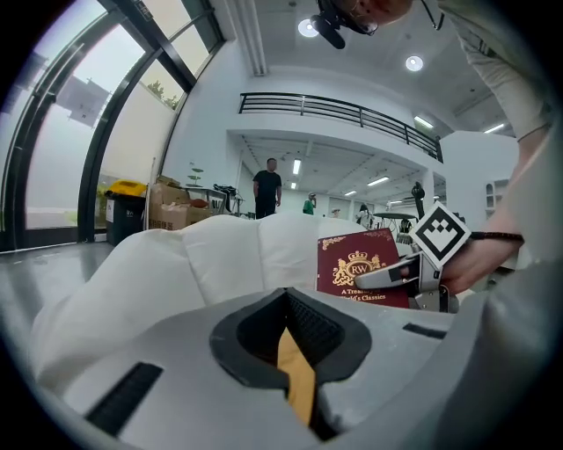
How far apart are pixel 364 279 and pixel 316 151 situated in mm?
4228

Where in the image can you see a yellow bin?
(128, 190)

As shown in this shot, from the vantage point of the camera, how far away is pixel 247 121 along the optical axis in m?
2.573

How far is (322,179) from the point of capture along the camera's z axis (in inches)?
225.86

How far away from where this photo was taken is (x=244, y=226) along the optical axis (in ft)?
1.381

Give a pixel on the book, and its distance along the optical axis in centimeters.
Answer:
(361, 269), 22.3 centimeters

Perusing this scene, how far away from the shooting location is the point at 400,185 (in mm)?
4462

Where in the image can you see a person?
(266,190)

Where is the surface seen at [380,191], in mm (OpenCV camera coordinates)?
(4545, -1509, 5280)

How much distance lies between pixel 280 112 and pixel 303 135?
0.910 m

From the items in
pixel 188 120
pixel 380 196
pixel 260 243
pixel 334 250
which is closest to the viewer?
pixel 334 250

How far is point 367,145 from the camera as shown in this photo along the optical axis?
247.3 cm

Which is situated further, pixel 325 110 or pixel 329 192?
pixel 329 192

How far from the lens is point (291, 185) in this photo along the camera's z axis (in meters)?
6.180

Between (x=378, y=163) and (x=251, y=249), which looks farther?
(x=378, y=163)

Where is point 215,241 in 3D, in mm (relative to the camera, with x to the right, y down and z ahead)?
(-183, 48, 336)

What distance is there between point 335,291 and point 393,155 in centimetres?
392.0

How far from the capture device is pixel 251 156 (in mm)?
4449

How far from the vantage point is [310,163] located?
4.550 metres

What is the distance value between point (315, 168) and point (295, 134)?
7.933ft
